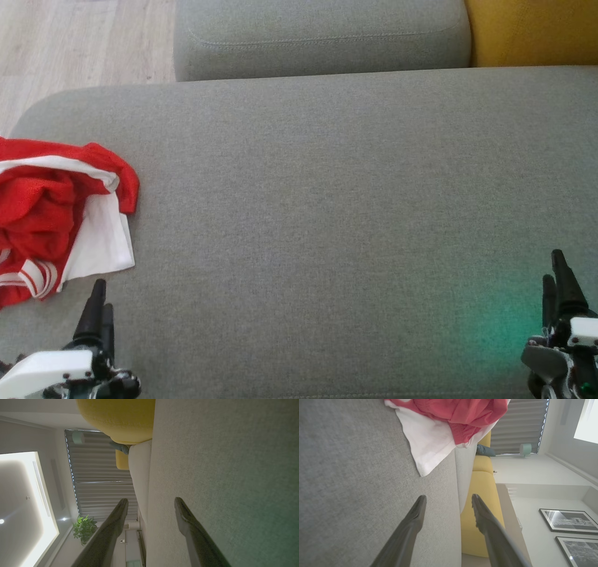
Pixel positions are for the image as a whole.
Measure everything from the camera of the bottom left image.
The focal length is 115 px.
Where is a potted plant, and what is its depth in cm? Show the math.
Position in the image: (83, 527)
Endpoints: (76, 538), (90, 518)
Apparent size = sqrt((90 - 76)^2 + (538 - 518)^2) = 24 px
Actual size ≈ 70.1 cm
Distance from the camera = focal length * actual size / apparent size = 115 * 70.1 / 24 = 335.9 cm
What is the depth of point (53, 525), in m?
3.08
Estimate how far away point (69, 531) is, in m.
3.76
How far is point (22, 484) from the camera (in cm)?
225.8
